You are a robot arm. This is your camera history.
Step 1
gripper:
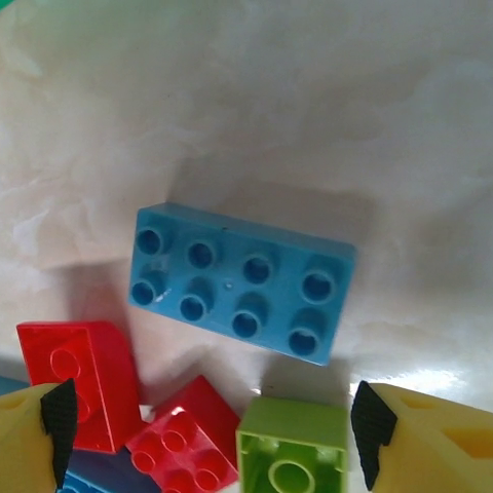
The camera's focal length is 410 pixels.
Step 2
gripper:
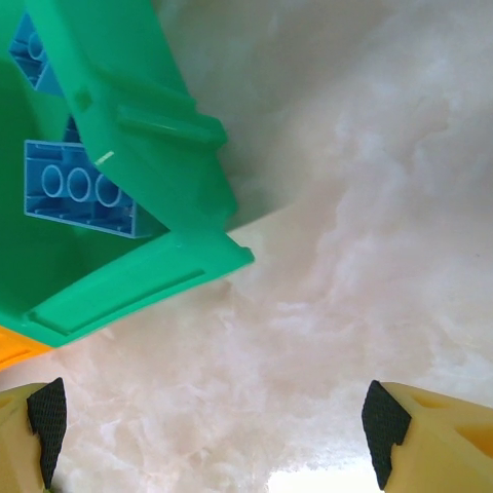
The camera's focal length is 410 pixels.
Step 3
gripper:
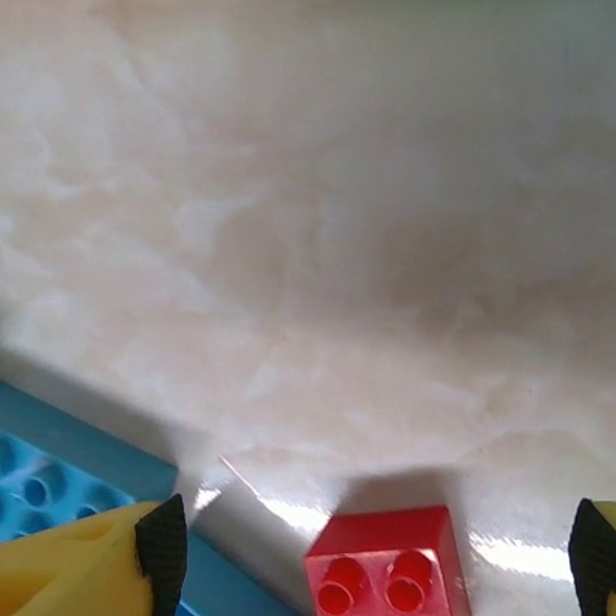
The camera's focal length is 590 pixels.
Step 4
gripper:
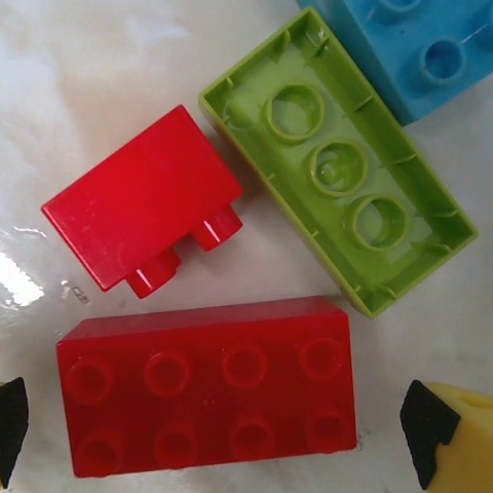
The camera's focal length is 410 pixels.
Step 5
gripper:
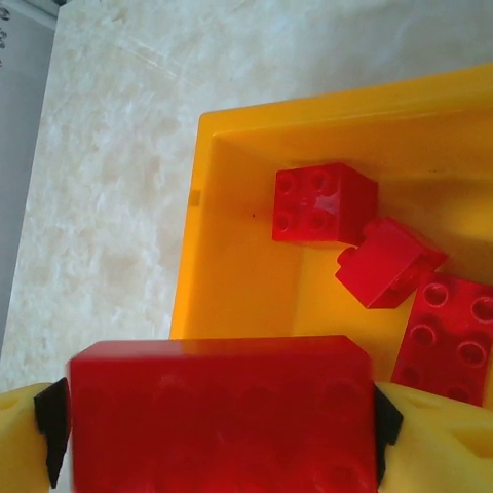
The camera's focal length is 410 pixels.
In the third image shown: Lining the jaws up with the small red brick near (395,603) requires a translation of 4 millimetres to the right and 39 millimetres down.
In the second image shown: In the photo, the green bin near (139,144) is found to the left of the gripper.
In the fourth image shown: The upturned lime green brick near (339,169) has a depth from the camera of 95 millimetres.
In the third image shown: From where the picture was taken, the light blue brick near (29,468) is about 148 millimetres away.
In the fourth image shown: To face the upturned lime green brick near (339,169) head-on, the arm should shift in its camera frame up.
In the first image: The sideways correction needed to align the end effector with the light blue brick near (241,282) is 8 millimetres to the right.
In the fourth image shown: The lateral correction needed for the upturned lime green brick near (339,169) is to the right.
